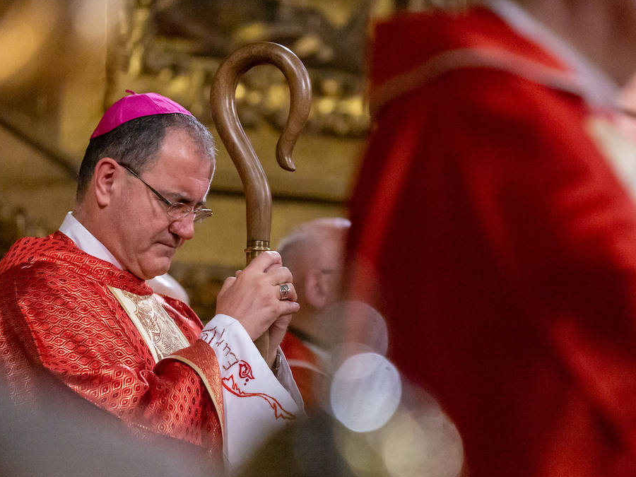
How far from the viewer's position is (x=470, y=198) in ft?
7.49

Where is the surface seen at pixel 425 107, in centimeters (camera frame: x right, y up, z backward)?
(14, 16, -243)

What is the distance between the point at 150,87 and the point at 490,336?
7.64 meters

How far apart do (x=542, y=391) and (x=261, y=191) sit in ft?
6.81

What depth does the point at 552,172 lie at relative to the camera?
2.22 metres

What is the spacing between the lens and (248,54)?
14.1ft

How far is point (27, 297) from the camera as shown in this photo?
4.40 meters

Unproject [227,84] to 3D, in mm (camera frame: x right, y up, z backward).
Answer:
(-203, 345, -4308)

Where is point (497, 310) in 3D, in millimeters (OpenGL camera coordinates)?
(211, -85, -2260)

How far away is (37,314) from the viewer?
4339mm

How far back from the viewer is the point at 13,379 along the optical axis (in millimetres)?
4008

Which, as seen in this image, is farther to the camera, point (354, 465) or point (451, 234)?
point (451, 234)

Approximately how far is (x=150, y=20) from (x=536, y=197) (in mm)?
7898

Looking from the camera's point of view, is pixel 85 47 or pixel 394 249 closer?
pixel 85 47

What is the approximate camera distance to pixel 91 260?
16.0 ft

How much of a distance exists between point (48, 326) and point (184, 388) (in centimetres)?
38

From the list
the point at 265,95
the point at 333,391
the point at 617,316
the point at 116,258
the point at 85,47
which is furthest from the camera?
the point at 265,95

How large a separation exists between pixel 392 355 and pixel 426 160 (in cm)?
27

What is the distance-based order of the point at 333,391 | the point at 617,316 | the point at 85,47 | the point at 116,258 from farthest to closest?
1. the point at 116,258
2. the point at 617,316
3. the point at 333,391
4. the point at 85,47

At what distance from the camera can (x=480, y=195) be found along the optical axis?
2270mm

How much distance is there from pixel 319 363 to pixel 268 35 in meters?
3.73

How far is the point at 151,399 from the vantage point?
4.07 metres

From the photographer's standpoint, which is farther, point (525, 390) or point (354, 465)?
point (525, 390)
